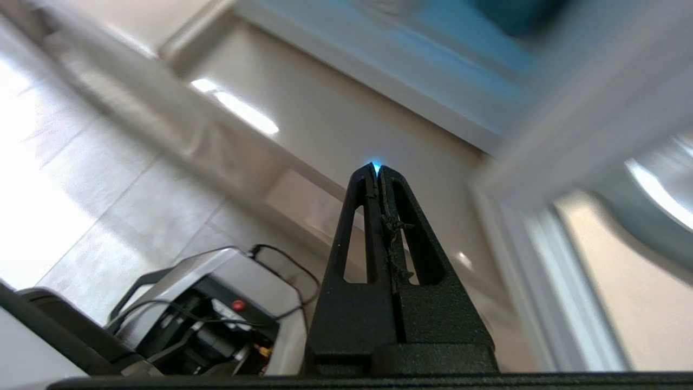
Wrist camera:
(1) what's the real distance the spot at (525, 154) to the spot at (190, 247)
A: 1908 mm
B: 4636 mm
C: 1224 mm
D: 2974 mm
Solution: C
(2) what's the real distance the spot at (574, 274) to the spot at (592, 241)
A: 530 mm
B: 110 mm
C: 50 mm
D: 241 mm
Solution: B
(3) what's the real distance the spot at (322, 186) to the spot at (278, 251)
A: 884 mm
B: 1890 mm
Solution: A
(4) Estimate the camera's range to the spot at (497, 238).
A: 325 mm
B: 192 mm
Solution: A
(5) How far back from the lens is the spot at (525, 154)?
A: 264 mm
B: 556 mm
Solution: A
